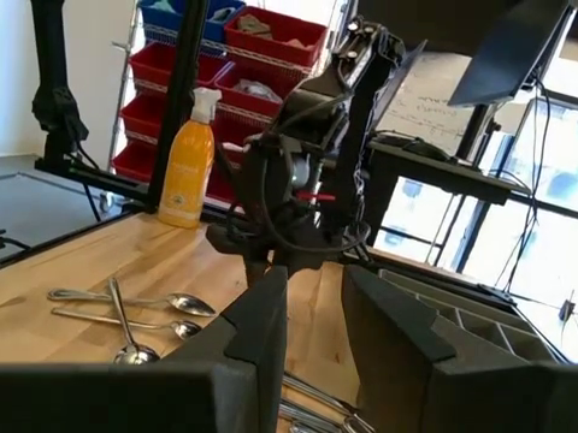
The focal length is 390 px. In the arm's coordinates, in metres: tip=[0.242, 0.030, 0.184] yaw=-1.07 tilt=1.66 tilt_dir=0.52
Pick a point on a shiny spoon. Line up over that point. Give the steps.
Shiny spoon: pixel (187, 326)
Where the gripper would land: below the picture
Offset right in the picture ≈ -0.058 m
Offset up in the picture ≈ 0.281 m
Picture right, in the arm's axes = (cos(yaw), sin(yaw)) = (cos(-1.07), sin(-1.07)) = (0.480, -0.877)
Picture up, in the arm's axes = (-sin(yaw), cos(yaw)) = (0.877, 0.480)
Move = offset right · picture right + offset up · picture up = -0.058 · (0.480, -0.877) + 0.281 · (0.877, 0.480) = (0.219, 0.186) m
Goal = tip + move = (0.242, 0.030) + (0.219, 0.186) = (0.461, 0.216) m
Distance to move = √(0.219² + 0.186²) = 0.287 m
Already lined up (within 0.02 m)? 0.287 ≥ 0.02, so no
